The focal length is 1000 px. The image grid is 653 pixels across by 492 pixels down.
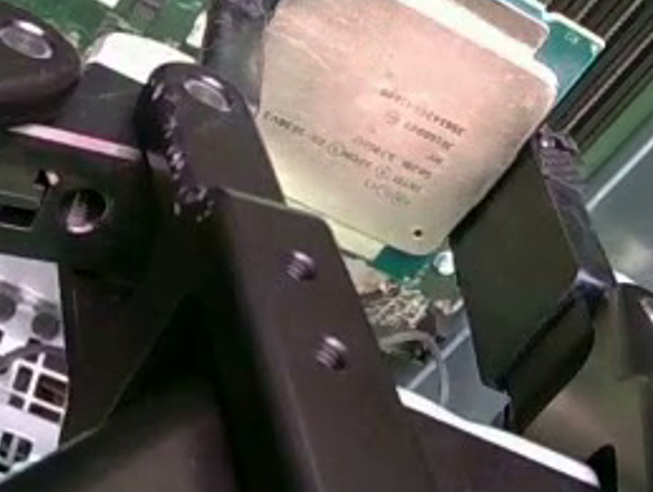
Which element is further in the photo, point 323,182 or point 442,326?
point 442,326

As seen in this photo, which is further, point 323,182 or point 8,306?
point 8,306

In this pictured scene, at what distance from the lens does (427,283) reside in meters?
0.322

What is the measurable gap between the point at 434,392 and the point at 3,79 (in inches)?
9.83

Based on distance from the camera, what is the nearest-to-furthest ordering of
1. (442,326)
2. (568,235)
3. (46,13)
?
1. (568,235)
2. (46,13)
3. (442,326)

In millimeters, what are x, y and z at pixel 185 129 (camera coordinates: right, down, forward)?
(-15, -12, 104)

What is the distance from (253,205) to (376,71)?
54mm

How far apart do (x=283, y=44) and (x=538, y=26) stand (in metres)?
0.037

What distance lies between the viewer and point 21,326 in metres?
0.343

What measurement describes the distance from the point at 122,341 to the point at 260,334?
0.095 feet

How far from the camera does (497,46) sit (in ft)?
0.458

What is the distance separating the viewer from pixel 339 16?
13.5cm

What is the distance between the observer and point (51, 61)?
0.103m

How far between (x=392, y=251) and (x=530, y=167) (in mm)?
27

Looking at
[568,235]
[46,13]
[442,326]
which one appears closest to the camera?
[568,235]

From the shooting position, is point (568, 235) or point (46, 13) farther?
point (46, 13)

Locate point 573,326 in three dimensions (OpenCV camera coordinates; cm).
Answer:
(3.1, 1.0, 12.7)

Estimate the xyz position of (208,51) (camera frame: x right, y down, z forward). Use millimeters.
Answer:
(-16, -26, 132)

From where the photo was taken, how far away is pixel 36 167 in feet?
0.337

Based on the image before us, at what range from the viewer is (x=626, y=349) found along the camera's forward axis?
114mm

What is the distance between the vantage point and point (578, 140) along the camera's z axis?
0.932ft

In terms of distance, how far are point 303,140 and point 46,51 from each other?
0.166ft

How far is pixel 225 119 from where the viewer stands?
0.364ft
